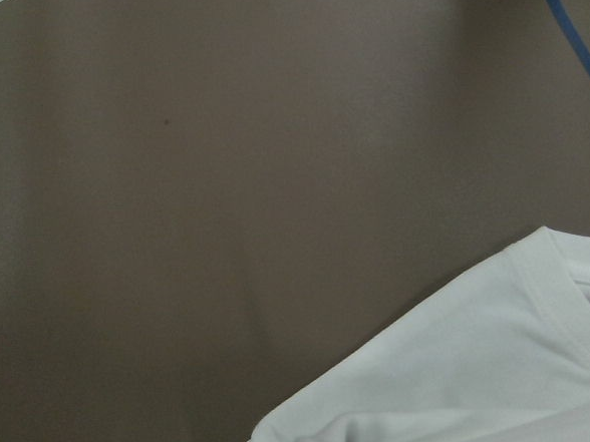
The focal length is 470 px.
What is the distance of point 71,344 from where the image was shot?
23.0 centimetres

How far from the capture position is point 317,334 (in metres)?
0.23

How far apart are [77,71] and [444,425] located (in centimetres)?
29.2

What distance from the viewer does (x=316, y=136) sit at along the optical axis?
0.920ft

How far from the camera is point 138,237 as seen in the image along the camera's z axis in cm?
25.3

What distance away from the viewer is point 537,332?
233 mm

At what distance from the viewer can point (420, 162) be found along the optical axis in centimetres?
27.4

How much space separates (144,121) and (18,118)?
7.6 cm

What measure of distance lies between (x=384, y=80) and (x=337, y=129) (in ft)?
0.16

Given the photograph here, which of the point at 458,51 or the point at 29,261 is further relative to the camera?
the point at 458,51

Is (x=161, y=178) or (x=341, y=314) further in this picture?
(x=161, y=178)

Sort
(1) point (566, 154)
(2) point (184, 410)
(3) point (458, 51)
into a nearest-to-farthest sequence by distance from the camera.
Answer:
1. (2) point (184, 410)
2. (1) point (566, 154)
3. (3) point (458, 51)

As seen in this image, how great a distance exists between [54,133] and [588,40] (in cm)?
35.3

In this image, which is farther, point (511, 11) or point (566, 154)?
point (511, 11)

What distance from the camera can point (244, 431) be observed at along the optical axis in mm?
215

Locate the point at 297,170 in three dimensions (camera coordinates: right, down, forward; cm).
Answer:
(0.1, -2.9, 27.1)

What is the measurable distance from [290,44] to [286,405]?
22.3cm

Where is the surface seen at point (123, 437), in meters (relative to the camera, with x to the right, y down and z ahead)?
(-0.078, 0.099, 0.213)

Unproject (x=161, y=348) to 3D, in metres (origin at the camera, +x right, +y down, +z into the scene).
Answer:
(-0.066, 0.063, 0.230)

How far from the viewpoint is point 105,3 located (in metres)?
0.32

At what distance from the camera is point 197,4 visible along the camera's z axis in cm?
32.2

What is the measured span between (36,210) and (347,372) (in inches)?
7.40

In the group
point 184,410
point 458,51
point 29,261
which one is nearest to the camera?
point 184,410
